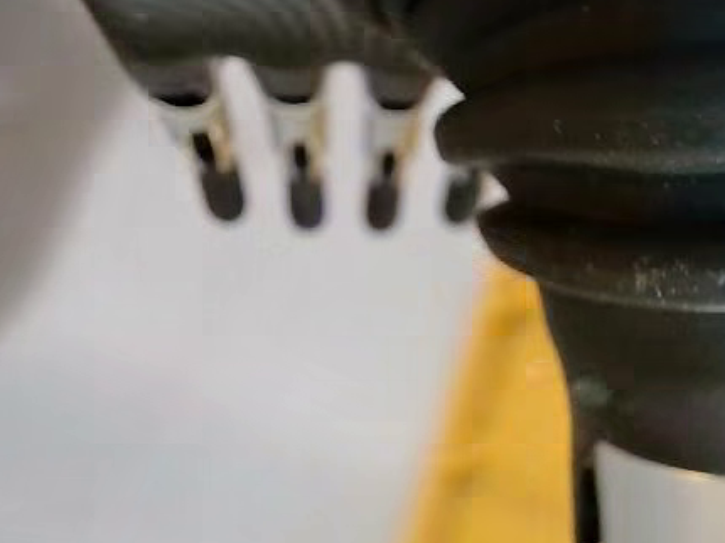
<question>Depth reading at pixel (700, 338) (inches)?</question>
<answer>4.9 in from the camera.</answer>
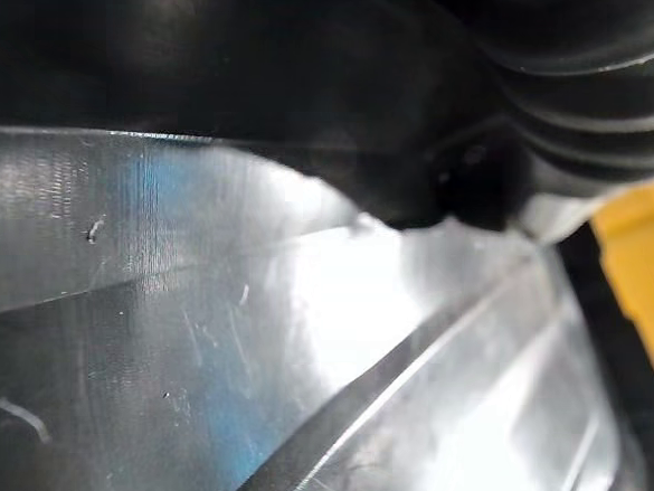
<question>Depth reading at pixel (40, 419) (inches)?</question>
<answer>1.9 in from the camera.</answer>
